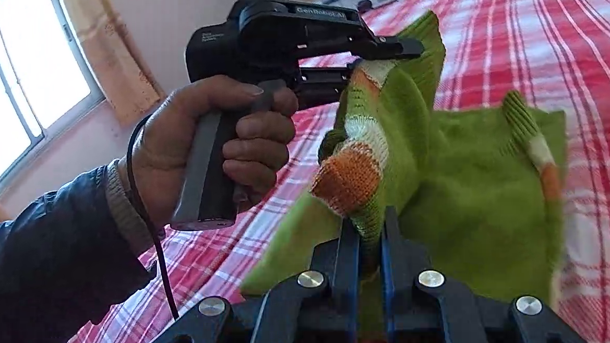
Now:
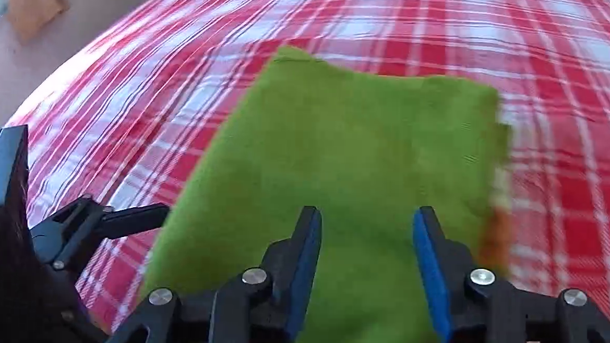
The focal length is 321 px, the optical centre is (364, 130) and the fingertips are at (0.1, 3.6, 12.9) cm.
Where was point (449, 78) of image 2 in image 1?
[515, 92]
